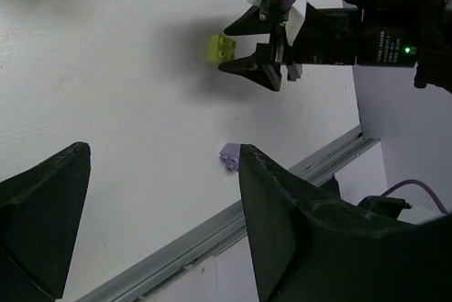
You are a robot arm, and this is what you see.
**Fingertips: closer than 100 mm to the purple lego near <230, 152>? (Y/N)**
N

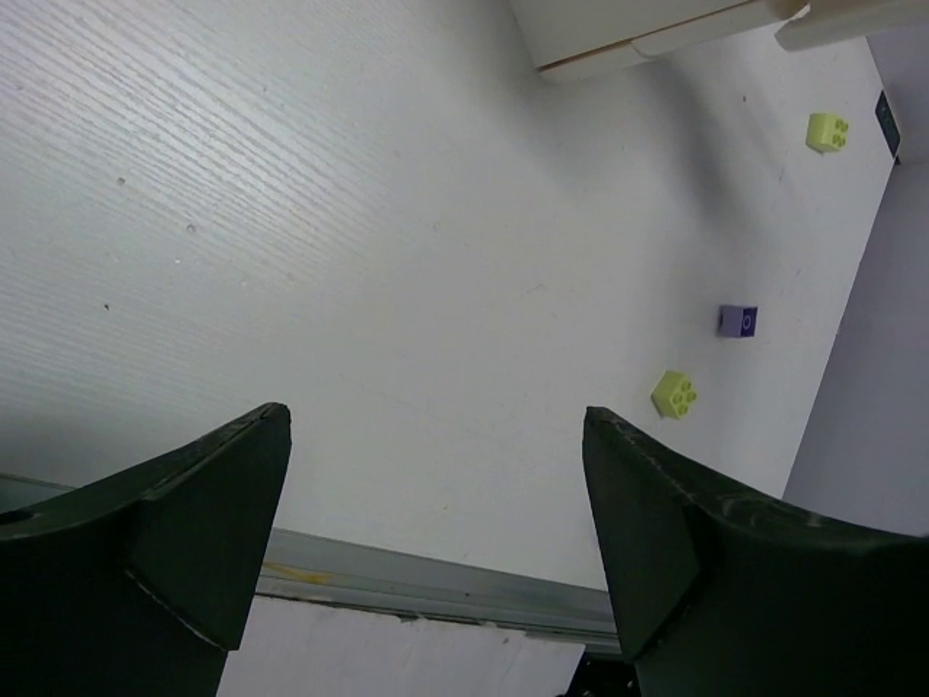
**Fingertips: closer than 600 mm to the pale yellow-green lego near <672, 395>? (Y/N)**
Y

